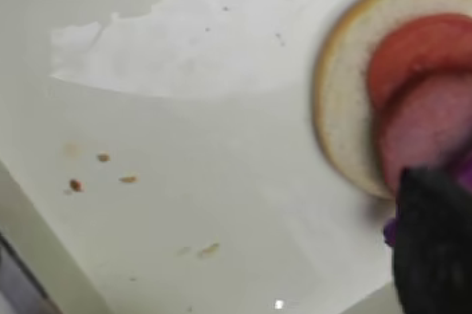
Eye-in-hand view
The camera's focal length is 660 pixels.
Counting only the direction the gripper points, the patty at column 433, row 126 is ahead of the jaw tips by 12 cm.
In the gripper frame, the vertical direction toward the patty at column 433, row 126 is down.
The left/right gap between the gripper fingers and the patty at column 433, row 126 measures 9 cm right.
